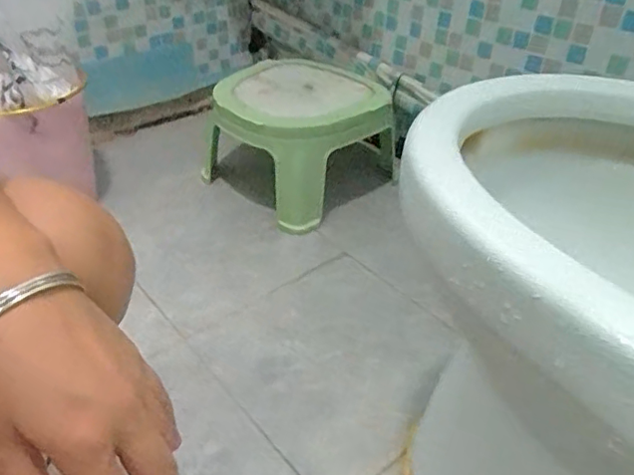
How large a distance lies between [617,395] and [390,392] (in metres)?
0.455

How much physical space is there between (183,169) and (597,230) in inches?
31.45

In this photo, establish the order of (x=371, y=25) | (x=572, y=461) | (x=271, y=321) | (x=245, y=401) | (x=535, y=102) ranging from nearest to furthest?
(x=572, y=461) → (x=535, y=102) → (x=245, y=401) → (x=271, y=321) → (x=371, y=25)

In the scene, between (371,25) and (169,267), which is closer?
(169,267)

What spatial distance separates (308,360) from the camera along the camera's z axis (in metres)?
0.752

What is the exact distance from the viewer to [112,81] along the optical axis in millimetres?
1148

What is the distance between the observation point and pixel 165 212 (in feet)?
3.255

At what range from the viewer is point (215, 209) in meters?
1.020

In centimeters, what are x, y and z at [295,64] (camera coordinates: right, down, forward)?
(-4.3, -34.6, 110.0)

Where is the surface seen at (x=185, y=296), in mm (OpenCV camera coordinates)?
(-195, 87, 829)

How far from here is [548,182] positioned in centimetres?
53.6

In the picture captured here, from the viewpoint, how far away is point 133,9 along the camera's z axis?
1.121m

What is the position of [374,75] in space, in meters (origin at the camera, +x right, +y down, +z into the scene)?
(0.111, -0.318, 1.086)

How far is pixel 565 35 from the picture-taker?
2.649ft

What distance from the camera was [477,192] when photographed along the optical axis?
0.354 metres

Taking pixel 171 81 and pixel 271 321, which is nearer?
pixel 271 321

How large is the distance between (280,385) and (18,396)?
50.8cm

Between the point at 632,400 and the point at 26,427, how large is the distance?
26.6cm

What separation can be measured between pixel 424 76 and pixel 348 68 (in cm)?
15.9

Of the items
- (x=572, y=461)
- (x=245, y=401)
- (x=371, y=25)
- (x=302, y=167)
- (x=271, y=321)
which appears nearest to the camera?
(x=572, y=461)

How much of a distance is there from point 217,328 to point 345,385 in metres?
0.197

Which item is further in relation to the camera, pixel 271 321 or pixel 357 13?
pixel 357 13

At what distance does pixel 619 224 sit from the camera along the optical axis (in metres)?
0.534
